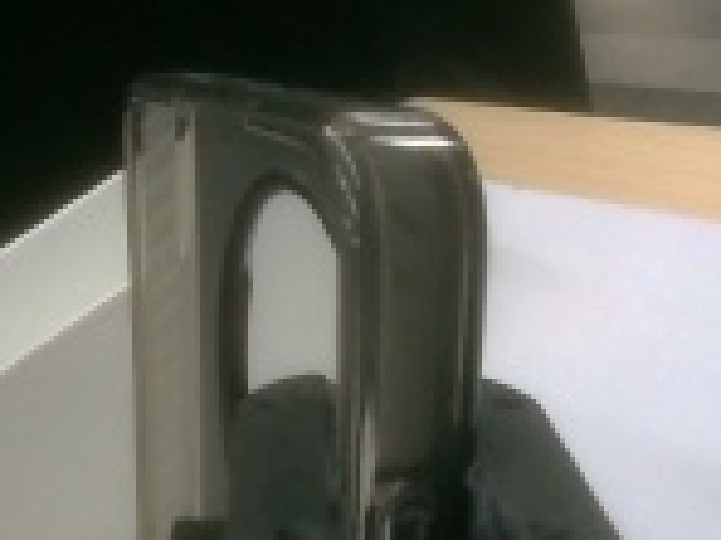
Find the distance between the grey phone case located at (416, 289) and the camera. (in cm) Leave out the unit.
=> 8.3
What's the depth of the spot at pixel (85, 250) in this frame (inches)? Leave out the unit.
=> 16.9
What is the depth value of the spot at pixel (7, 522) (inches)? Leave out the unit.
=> 13.5
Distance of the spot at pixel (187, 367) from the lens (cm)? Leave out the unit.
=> 14.1
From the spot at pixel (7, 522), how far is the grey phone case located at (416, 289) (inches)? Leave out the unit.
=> 11.8
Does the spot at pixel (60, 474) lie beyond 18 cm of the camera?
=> yep
